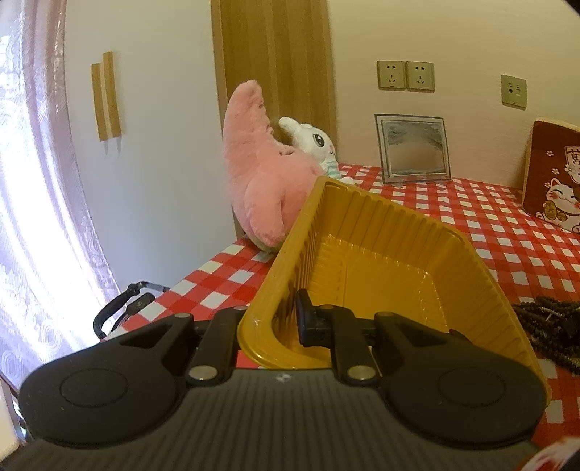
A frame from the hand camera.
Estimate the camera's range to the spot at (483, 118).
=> Approx. 0.564 m.
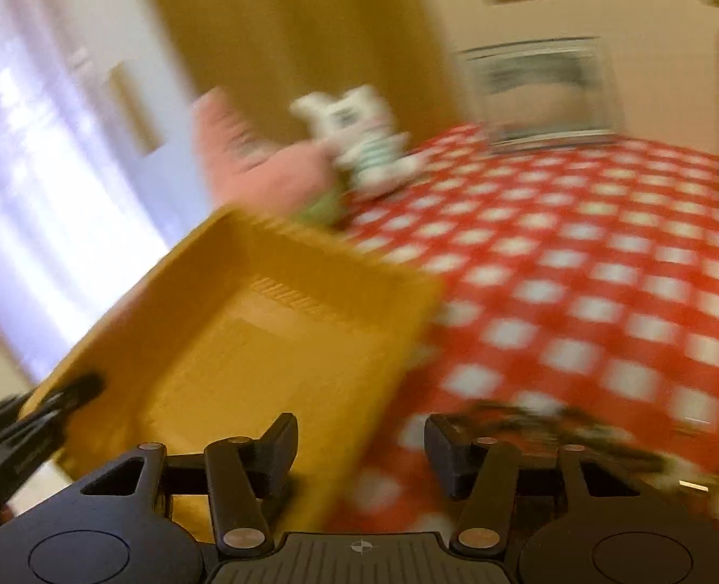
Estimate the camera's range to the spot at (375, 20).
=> Approx. 0.587 m.
